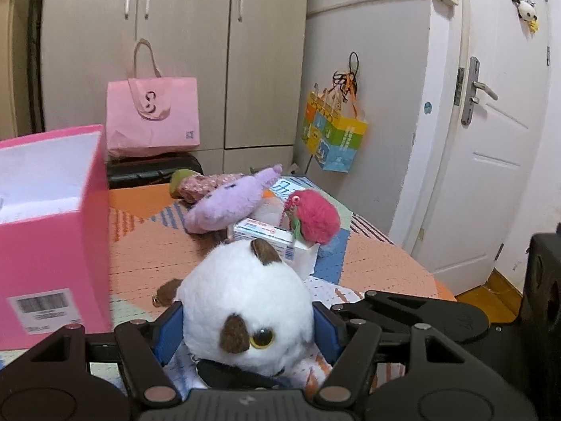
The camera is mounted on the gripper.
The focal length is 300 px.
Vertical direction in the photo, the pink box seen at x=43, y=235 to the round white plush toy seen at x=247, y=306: down.
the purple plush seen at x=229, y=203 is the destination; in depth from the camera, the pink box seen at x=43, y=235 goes farther
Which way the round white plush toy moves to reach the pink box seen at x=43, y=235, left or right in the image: left.
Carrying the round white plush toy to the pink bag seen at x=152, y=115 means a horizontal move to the left in the frame.
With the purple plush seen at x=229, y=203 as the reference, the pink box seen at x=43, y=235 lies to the left in the picture.
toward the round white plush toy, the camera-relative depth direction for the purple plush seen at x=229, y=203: closer
